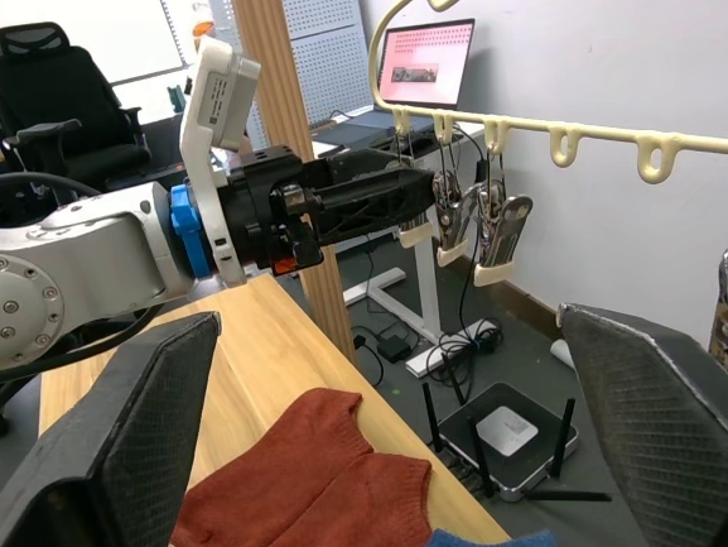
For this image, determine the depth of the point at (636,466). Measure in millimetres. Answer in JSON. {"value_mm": 80}
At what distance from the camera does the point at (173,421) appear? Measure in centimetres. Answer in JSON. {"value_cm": 7.9}
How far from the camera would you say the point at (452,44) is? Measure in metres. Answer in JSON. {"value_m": 1.157}
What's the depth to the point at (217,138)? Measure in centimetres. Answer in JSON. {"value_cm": 21.4}
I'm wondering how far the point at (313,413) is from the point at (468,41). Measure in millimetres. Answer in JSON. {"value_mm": 1003}
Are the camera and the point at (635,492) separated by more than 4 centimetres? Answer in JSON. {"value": true}
